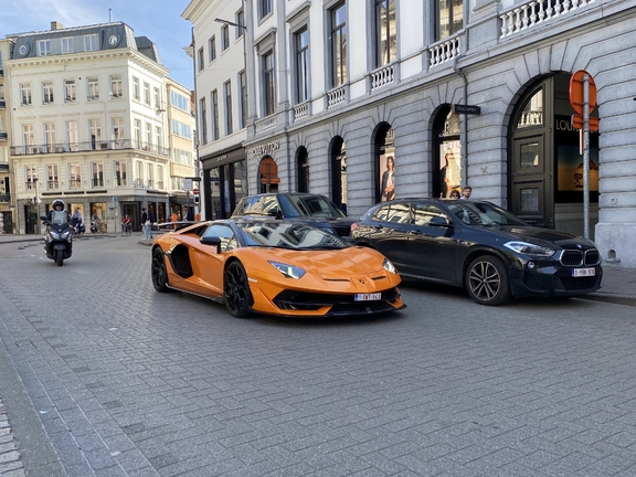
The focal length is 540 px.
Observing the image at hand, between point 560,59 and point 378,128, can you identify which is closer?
point 560,59

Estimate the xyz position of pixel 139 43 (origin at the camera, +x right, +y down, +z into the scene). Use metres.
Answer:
(-20.81, -22.76, 63.13)

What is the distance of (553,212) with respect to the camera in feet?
43.2

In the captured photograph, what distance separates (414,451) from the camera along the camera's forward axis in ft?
10.0

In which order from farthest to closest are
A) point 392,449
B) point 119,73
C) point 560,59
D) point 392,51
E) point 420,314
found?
point 119,73
point 392,51
point 560,59
point 420,314
point 392,449

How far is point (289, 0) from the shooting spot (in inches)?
1012

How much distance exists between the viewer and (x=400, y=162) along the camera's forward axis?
18180 mm

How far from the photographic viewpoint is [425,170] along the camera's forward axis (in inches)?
665

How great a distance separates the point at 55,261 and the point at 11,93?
176ft

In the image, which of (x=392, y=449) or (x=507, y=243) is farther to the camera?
(x=507, y=243)

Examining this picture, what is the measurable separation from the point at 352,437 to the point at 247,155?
94.3 ft

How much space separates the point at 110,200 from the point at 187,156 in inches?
634

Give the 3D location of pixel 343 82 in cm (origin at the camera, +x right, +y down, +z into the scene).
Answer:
(106, -636, 2184)

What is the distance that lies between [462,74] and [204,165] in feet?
91.5

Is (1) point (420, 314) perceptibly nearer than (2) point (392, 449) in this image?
No

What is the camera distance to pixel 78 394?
4184 millimetres

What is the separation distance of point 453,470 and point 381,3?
18926mm

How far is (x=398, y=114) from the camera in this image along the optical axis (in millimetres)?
18041

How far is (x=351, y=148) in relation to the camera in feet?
69.1

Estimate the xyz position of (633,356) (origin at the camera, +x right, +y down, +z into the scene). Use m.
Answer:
(2.96, 1.11, 4.99)

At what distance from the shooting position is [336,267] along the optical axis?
21.7 feet

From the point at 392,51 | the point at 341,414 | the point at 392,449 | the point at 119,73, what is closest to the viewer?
the point at 392,449

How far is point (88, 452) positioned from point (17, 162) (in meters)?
64.2
